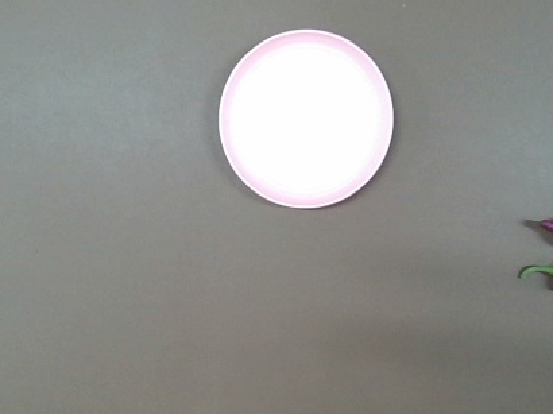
Q1. Could you tell me the width of the pink plate @ (305, 107)? Answer in cm. No need to be exact. Answer in JSON.
A1. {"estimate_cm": 20}

Q2. depth from camera for the pink plate @ (305, 107)
Answer in cm. No need to be exact. Answer in JSON.
A2. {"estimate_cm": 61}

